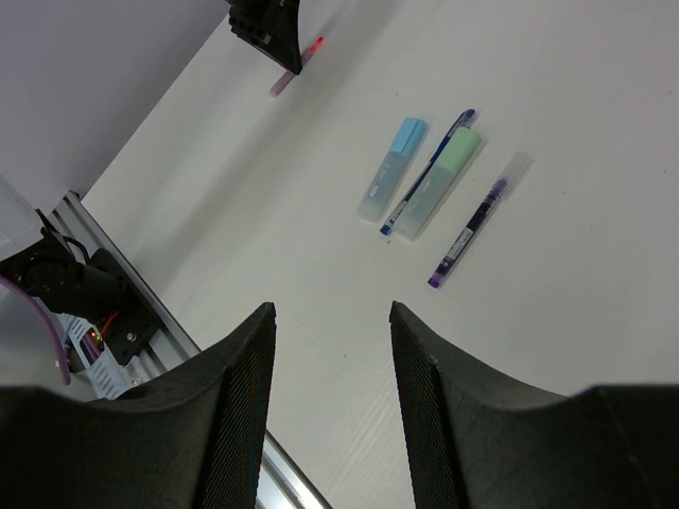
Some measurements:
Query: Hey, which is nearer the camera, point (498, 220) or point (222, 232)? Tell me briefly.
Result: Point (498, 220) is closer.
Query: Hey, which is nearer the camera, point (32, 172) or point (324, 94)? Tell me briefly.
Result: Point (324, 94) is closer.
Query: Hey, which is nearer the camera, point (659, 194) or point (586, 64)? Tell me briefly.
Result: Point (659, 194) is closer.
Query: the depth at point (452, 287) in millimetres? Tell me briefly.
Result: 348 millimeters from the camera.
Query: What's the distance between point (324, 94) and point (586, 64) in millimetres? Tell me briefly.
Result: Around 284 millimeters, point to point.
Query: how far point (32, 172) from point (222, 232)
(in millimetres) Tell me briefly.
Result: Around 422 millimeters, point to point.
